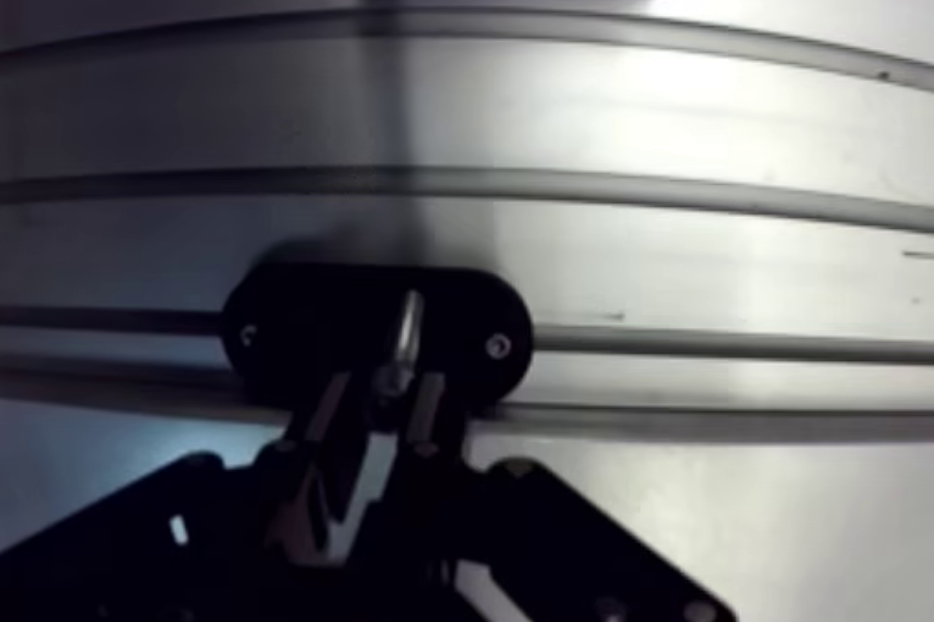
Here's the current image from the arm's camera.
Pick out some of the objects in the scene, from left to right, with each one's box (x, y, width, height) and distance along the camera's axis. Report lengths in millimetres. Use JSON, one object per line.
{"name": "black mounting plate", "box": [220, 262, 314, 147], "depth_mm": 220}
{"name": "metal bolt", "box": [372, 290, 52, 112], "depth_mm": 176}

